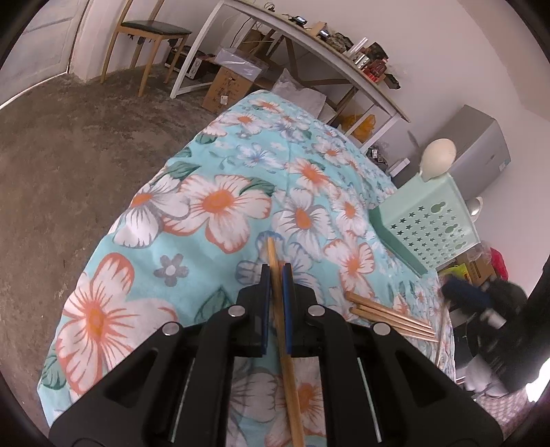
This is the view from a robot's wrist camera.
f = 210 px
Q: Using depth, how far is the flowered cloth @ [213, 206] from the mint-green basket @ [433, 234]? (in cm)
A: Approximately 30.3 cm
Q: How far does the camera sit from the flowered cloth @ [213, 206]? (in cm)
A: Approximately 12.9 cm
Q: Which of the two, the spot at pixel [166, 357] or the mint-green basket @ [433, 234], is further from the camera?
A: The mint-green basket @ [433, 234]
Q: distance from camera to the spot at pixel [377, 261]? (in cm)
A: Approximately 21.3 cm
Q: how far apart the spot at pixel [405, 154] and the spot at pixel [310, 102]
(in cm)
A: Approximately 143.3 cm
